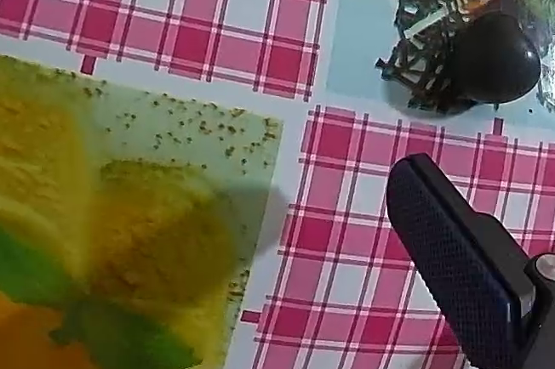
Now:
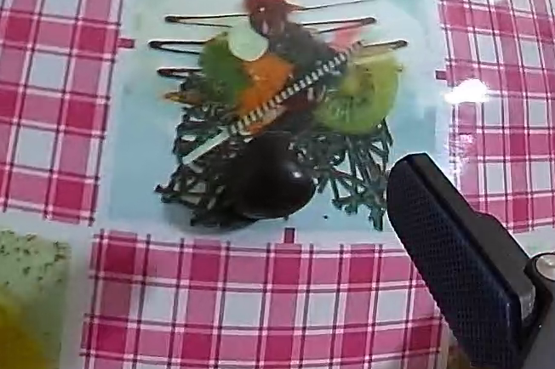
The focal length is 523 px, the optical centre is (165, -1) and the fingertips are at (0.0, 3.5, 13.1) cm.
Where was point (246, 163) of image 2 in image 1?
[468, 42]
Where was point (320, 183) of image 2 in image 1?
[538, 70]
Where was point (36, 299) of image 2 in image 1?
[236, 186]
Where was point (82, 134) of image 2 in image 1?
out of view
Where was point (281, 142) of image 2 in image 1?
[508, 20]
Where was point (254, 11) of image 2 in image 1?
out of view
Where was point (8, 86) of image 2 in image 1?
out of view
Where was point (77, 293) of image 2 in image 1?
[284, 180]
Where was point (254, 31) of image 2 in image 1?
out of view
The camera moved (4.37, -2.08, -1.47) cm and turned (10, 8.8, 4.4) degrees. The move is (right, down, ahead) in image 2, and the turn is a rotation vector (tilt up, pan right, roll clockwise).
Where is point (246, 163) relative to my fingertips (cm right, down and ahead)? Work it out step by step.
Match in image 1: (468, 42)
Lens distortion: too large to triangulate
Estimated depth ≈ 14.7 cm
Right of the camera ≈ 2.4 cm
Down from the camera ≈ 4.8 cm
Offset = (right, down, depth) - fingertips = (2.4, 4.8, 14.7) - (0.0, 3.5, 13.1) = (2.4, 1.3, 1.6) cm
Would closing now pinch that exact spot? maybe
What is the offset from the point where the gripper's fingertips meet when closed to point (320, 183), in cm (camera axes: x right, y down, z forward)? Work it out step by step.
Match in image 1: (538, 70)
Lens distortion: too large to triangulate
Estimated depth ≈ 16.1 cm
Right of the camera ≈ 5.1 cm
Down from the camera ≈ 6.1 cm
Offset = (right, down, depth) - fingertips = (5.1, 6.1, 16.1) - (0.0, 3.5, 13.1) = (5.1, 2.6, 3.0) cm
Would closing now pinch that exact spot? no
